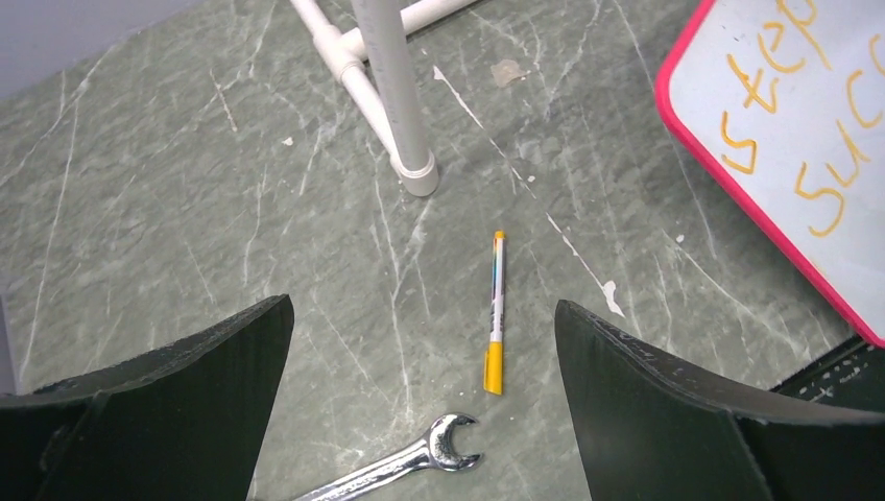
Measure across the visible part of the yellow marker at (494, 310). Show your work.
Actual size ≈ 13.7 cm
Edge pixels: (493, 392), (495, 234)
Size in pixels = √((495 - 493)² + (392 - 234)²) = 158 px
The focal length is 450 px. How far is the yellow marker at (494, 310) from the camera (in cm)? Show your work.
Distance from the camera = focal length × actual size / size in pixels = 450 × 13.7 / 158 = 39.0 cm
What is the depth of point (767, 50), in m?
0.281
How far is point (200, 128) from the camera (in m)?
0.501
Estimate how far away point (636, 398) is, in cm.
8.7
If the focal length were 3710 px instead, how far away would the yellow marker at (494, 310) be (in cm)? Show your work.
Distance from the camera = focal length × actual size / size in pixels = 3710 × 13.7 / 158 = 321.7 cm
